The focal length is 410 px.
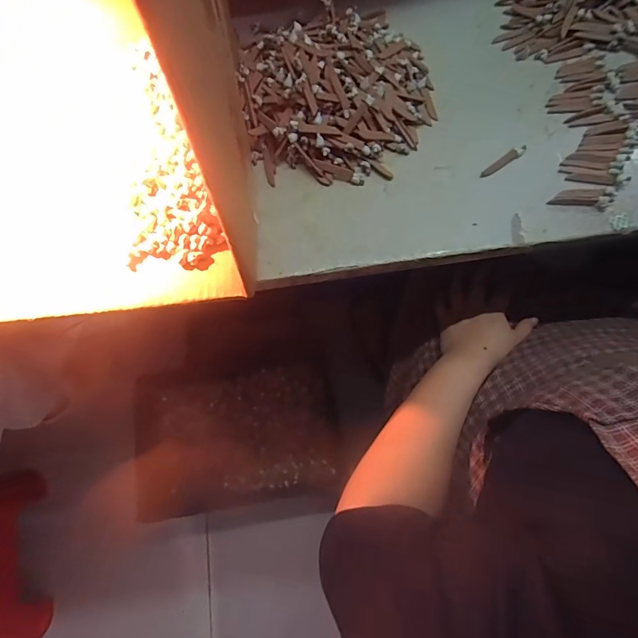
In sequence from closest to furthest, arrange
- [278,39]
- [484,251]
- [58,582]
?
[484,251] < [278,39] < [58,582]

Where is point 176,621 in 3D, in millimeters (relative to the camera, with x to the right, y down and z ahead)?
(-339, 718, 952)

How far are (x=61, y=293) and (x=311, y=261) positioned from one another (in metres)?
0.245

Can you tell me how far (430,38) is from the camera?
19.78 inches

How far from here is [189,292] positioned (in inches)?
15.35

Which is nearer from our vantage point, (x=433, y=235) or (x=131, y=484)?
(x=433, y=235)

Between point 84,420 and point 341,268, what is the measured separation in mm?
891

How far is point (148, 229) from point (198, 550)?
34.91 inches

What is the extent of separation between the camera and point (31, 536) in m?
0.908

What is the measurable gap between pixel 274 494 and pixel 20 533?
1.918ft

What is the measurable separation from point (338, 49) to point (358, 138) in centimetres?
11.0

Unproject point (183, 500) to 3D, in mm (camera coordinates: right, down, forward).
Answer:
(-300, 403, 893)

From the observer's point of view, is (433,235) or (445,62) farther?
(445,62)

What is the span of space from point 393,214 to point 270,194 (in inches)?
5.20

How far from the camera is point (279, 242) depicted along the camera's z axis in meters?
0.418

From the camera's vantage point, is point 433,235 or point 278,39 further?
point 278,39

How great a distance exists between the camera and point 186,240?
397 millimetres

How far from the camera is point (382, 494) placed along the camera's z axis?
372 millimetres

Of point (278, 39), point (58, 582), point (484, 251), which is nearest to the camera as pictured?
point (484, 251)

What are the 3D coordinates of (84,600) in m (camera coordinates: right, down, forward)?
(-0.544, 0.651, 0.924)

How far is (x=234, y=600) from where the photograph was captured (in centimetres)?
95.9

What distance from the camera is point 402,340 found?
37.26 inches

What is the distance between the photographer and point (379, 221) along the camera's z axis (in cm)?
42.6
